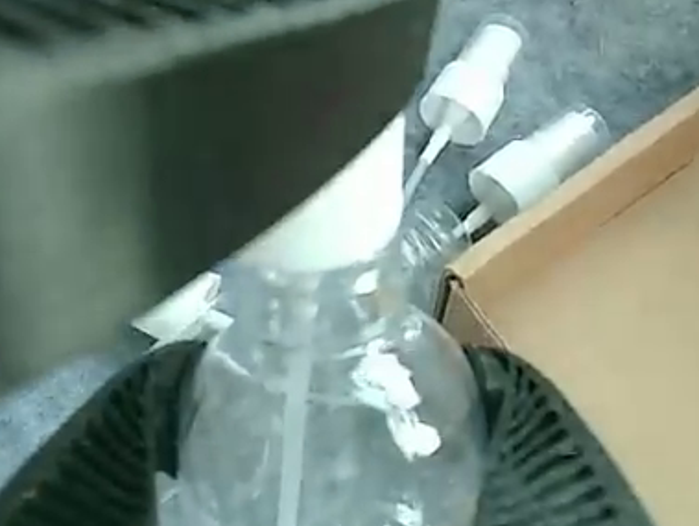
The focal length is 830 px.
Given point column 183, row 63 and point column 458, row 430, the farther one from the lens is point column 458, row 430.
Between point column 452, row 449 and point column 497, row 174, the distance is 14.2cm.
The estimated depth of point column 343, row 224 from the camera is 8.9cm.
For point column 452, row 449 versus point column 497, row 174, closer to the camera is point column 452, row 449.
The distance of point column 146, row 397 from point column 458, row 430 is about 4.0cm.
The distance between the lens and point column 303, row 491 is 10.6cm.
Measured in 3D, the distance from point column 303, row 491 to point column 183, row 63 is 6.8cm.
